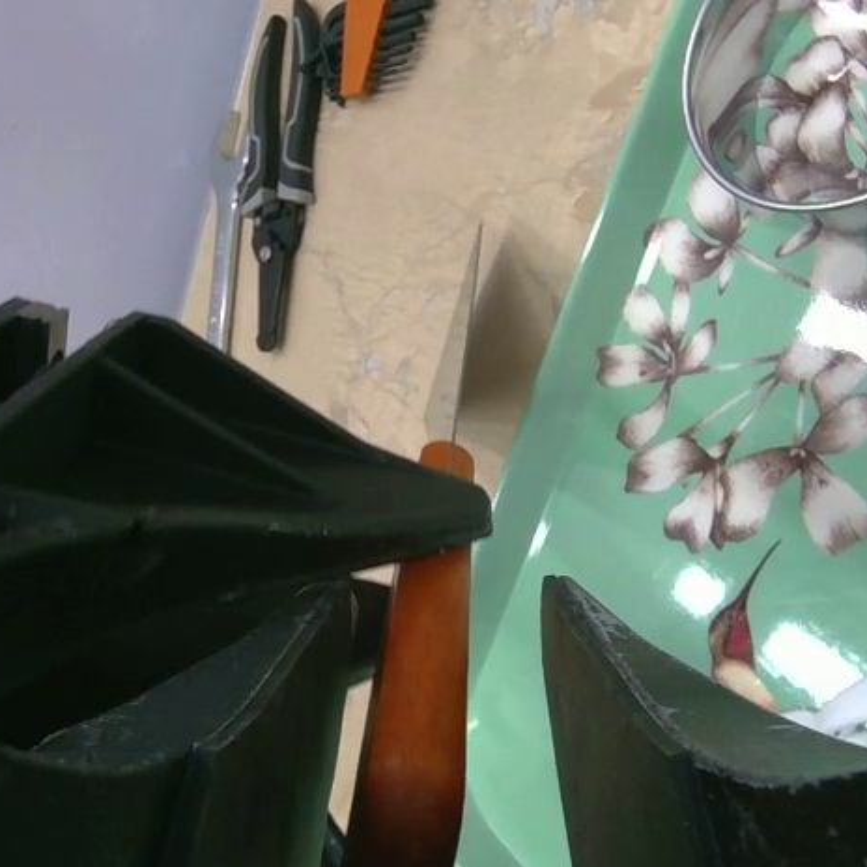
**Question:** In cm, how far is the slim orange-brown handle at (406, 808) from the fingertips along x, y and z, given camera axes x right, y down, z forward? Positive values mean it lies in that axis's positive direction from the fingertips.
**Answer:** (-0.4, 2.0, -4.2)

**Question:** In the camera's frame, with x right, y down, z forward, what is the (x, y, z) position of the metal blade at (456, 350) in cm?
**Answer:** (0.2, -4.2, 31.7)

